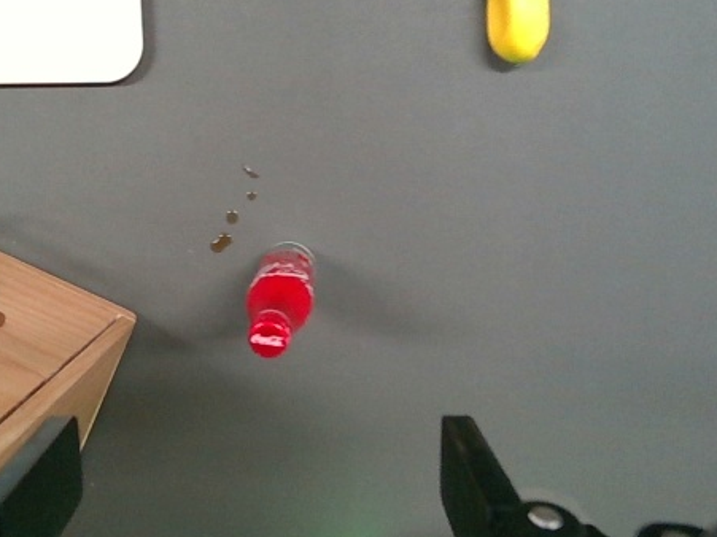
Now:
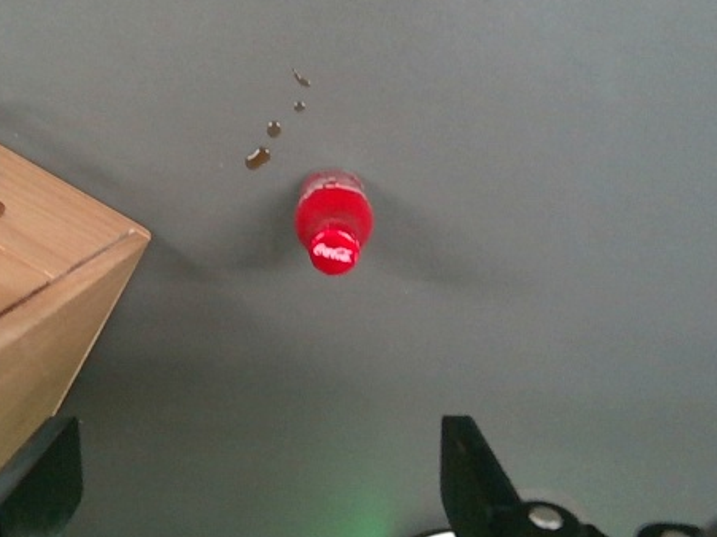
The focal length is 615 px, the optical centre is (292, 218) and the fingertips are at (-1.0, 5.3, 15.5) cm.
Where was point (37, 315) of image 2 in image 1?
[33, 414]
